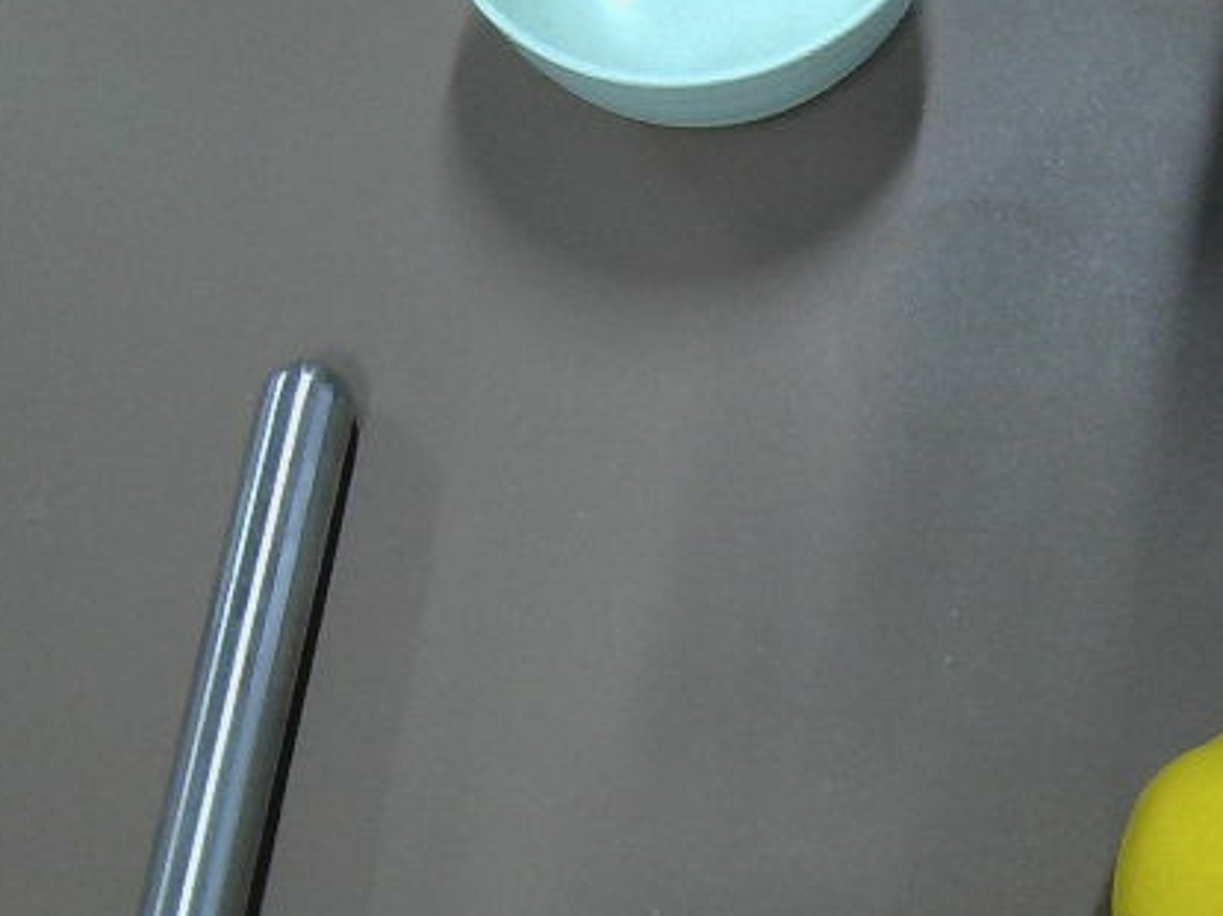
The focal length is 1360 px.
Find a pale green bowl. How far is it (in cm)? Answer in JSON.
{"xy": [667, 22], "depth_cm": 38.4}
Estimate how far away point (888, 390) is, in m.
0.362
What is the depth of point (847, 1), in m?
0.378
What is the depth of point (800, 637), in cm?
35.1
